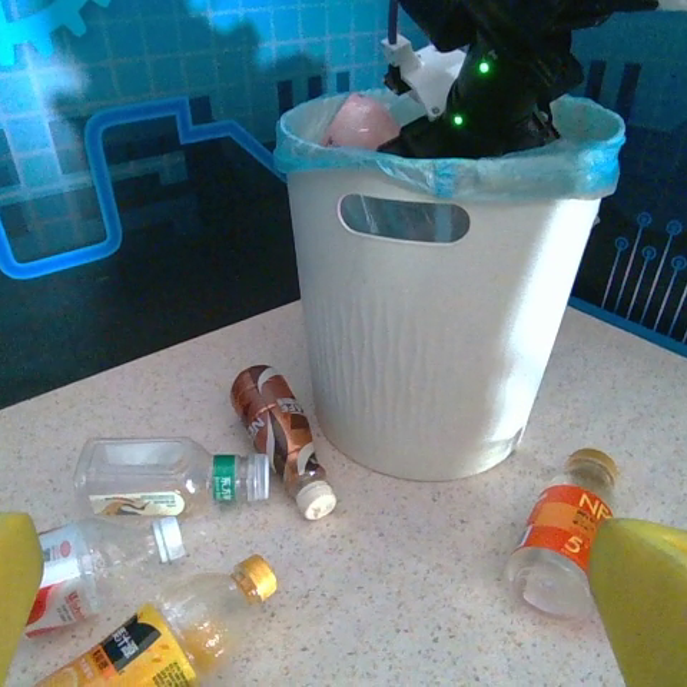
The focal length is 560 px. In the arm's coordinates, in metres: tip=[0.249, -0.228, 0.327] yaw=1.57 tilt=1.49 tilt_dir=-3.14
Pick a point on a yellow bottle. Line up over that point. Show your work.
Yellow bottle: at (153, 637)
Going straight down, the gripper lands: below the image
Gap right in the image ≈ -0.101 m
Gap up in the image ≈ 0.131 m
Image right, in the arm's axes = (cos(yaw), sin(yaw)) = (cos(1.57), sin(1.57)) = (0.001, 1.000)
Image up, in the arm's axes = (-sin(yaw), cos(yaw)) = (-1.000, 0.001)
Move = gap right × image right + gap up × image up = -0.101 × (0.001, 1.000) + 0.131 × (-1.000, 0.001) = (-0.131, -0.101) m
Target = tip + move = (0.249, -0.228) + (-0.131, -0.101) = (0.118, -0.329) m
Length of the move = √((-0.131)² + (-0.101)²) = 0.165 m
Lined up before the move (within 0.02 m)? 0.165 ≥ 0.02, so no
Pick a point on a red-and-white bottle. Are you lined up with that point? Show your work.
Red-and-white bottle: at (90, 558)
Going straight down, the gripper lands: below the image
Gap right in the image ≈ -0.162 m
Gap up in the image ≈ 0.192 m
Image right, in the arm's axes = (cos(yaw), sin(yaw)) = (cos(1.57), sin(1.57)) = (0.001, 1.000)
Image up, in the arm's axes = (-sin(yaw), cos(yaw)) = (-1.000, 0.001)
Move = gap right × image right + gap up × image up = -0.162 × (0.001, 1.000) + 0.192 × (-1.000, 0.001) = (-0.192, -0.162) m
Target = tip + move = (0.249, -0.228) + (-0.192, -0.162) = (0.057, -0.390) m
Length of the move = √((-0.192)² + (-0.162)²) = 0.251 m
Lined up (within 0.02 m)? 0.251 ≥ 0.02, so no
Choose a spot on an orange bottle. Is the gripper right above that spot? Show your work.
Orange bottle: at (561, 538)
Going straight down, the gripper lands: below the image
Gap right in the image ≈ 0.170 m
Gap up in the image ≈ 0.197 m
Image right, in the arm's axes = (cos(yaw), sin(yaw)) = (cos(1.57), sin(1.57)) = (0.001, 1.000)
Image up, in the arm's axes = (-sin(yaw), cos(yaw)) = (-1.000, 0.001)
Move = gap right × image right + gap up × image up = 0.170 × (0.001, 1.000) + 0.197 × (-1.000, 0.001) = (-0.197, 0.170) m
Target = tip + move = (0.249, -0.228) + (-0.197, 0.170) = (0.052, -0.058) m
Length of the move = √((-0.197)² + 0.170²) = 0.260 m
Lined up (within 0.02 m)? 0.260 ≥ 0.02, so no
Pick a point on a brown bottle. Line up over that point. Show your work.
Brown bottle: at (282, 437)
Going straight down, the gripper lands: below the image
Gap right in the image ≈ -0.031 m
Gap up in the image ≈ 0.325 m
Image right, in the arm's axes = (cos(yaw), sin(yaw)) = (cos(1.57), sin(1.57)) = (0.001, 1.000)
Image up, in the arm's axes = (-sin(yaw), cos(yaw)) = (-1.000, 0.001)
Move = gap right × image right + gap up × image up = -0.031 × (0.001, 1.000) + 0.325 × (-1.000, 0.001) = (-0.325, -0.031) m
Target = tip + move = (0.249, -0.228) + (-0.325, -0.031) = (-0.076, -0.259) m
Length of the move = √((-0.325)² + (-0.031)²) = 0.326 m
Lined up before the move (within 0.02 m)? 0.326 ≥ 0.02, so no
